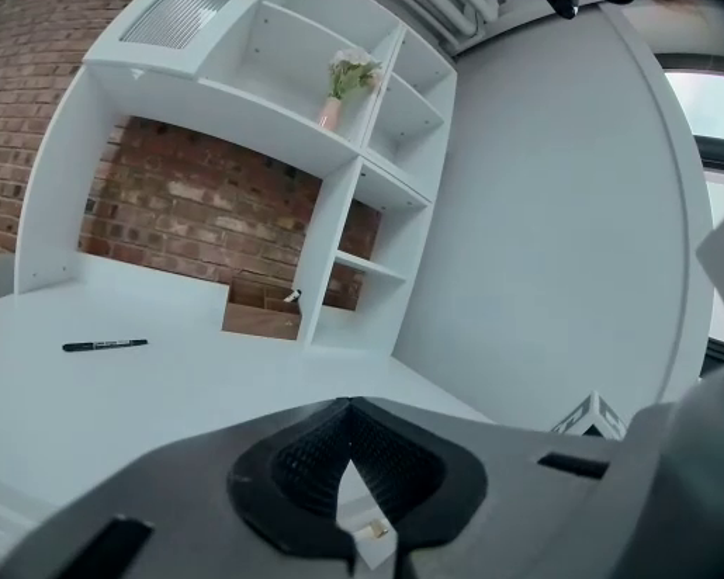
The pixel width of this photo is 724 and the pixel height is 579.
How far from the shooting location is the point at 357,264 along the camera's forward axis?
559mm

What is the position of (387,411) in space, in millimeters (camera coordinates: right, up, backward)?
(12, -57, -91)

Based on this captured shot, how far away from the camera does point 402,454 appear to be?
6.7 centimetres

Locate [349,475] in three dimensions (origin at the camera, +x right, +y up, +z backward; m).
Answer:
(-0.011, -0.205, -0.187)

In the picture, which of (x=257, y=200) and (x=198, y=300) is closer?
(x=198, y=300)

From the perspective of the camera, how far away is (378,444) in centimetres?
7.9

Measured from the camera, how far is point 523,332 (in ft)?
2.112

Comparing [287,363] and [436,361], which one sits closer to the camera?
[287,363]

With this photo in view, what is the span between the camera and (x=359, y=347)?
2.074 feet

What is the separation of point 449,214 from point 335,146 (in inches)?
28.09

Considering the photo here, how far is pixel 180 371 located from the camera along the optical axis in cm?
24.4

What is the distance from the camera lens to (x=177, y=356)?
276 millimetres

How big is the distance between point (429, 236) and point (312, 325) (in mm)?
810

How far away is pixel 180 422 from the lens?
16.6cm

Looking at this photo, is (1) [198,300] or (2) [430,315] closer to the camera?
(1) [198,300]

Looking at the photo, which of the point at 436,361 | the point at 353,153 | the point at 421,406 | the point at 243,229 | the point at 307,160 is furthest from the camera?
the point at 436,361

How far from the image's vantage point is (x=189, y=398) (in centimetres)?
20.6

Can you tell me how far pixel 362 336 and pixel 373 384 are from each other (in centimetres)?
33.3

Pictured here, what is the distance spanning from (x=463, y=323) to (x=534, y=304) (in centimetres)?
28.5

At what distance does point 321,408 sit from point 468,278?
35.42 inches

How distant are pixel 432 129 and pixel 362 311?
2.444 ft

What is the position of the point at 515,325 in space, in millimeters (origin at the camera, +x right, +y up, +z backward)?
(548, -124, -671)

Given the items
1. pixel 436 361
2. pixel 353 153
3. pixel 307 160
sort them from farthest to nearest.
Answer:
1. pixel 436 361
2. pixel 307 160
3. pixel 353 153
